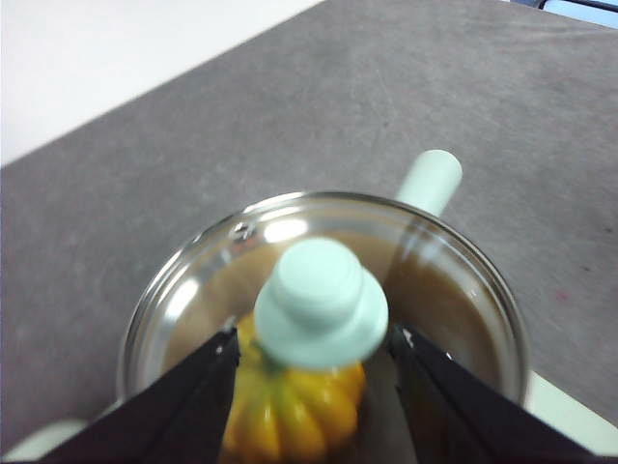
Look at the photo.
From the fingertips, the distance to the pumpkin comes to 1.4 inches.
